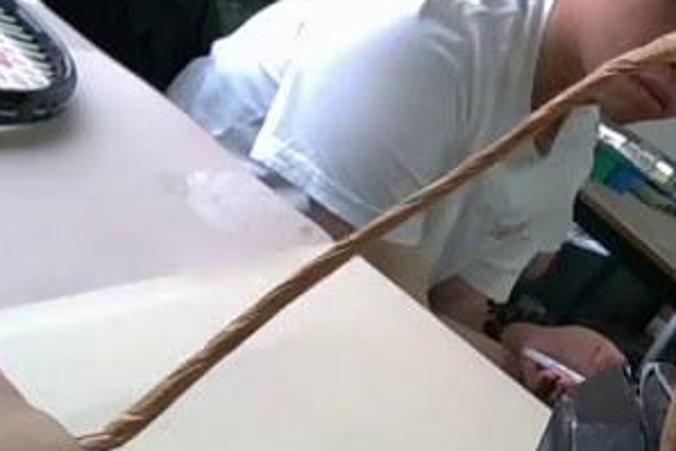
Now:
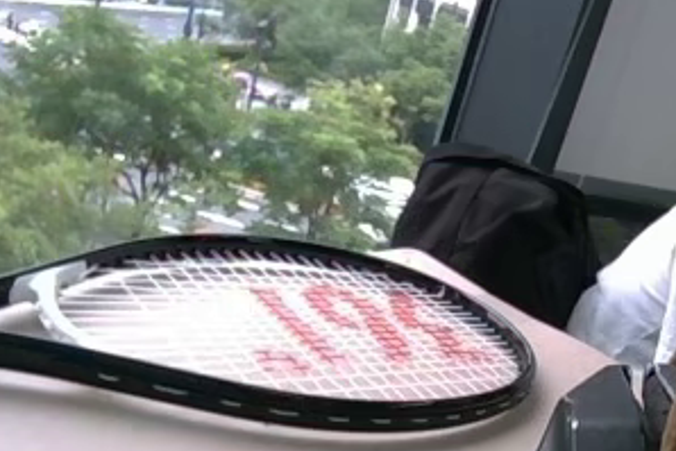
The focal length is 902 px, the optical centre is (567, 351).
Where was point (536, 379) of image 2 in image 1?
[72, 102]
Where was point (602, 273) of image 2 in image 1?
[218, 43]
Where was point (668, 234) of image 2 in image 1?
[296, 12]
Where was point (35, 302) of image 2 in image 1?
out of view
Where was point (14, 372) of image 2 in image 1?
out of view
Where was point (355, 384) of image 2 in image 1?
out of view
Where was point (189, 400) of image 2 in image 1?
out of view
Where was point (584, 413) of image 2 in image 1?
on the gripper
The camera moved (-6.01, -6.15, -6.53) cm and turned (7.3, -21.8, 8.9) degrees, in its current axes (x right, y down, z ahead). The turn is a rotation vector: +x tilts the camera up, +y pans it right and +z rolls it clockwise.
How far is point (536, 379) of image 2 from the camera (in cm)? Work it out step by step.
Same point in image 1: (72, 102)
Lens distortion: too large to triangulate
Depth ≈ 63.8 cm
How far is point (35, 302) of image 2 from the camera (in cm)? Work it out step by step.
Same point in image 1: out of view, so can't triangulate
Depth ≈ 42.9 cm
